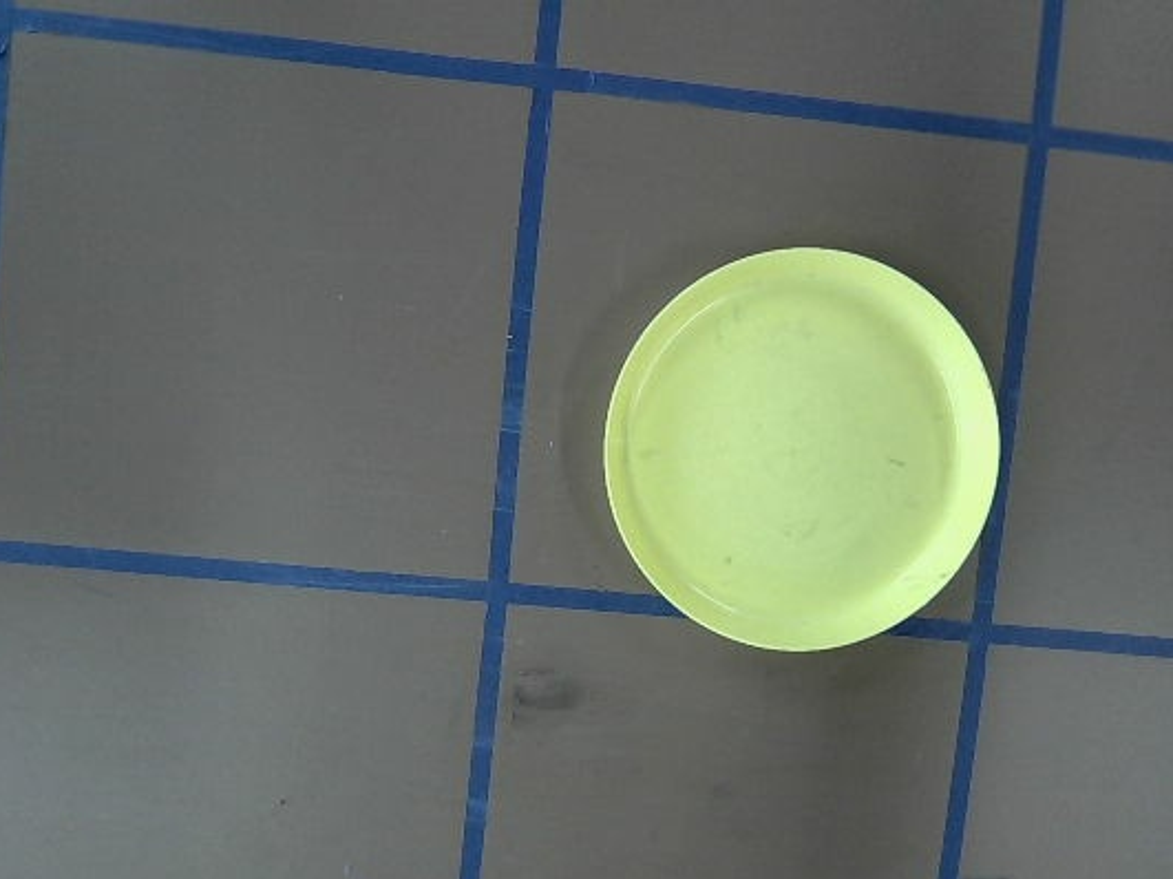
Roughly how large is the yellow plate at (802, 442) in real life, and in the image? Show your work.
Physical span ~ 18.4 cm
Edge pixels: (801, 248), (801, 648)
Span in the image = 648 - 248 = 400 px
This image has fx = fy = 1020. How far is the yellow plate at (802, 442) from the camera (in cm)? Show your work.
Distance from the camera = focal length * physical span / span in the image = 1020 * 18.4 / 400 = 46.9 cm
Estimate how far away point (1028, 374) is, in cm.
48.9
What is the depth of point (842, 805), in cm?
50.3
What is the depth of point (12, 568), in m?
0.470
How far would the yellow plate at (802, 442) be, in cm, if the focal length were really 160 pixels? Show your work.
Distance from the camera = focal length * physical span / span in the image = 160 * 18.4 / 400 = 7.4 cm
